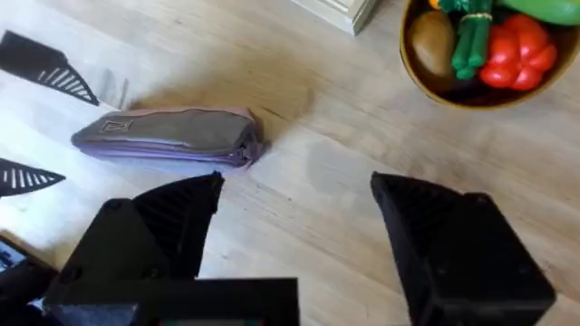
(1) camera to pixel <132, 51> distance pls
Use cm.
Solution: About 46.9 cm.
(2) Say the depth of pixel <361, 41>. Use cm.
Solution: About 39.6 cm.
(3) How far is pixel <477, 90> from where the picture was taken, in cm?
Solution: About 31.1 cm.
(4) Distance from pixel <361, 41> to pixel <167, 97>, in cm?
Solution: About 27.1 cm.
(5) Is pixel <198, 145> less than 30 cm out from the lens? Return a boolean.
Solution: False
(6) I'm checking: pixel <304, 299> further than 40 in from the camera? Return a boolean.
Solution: False
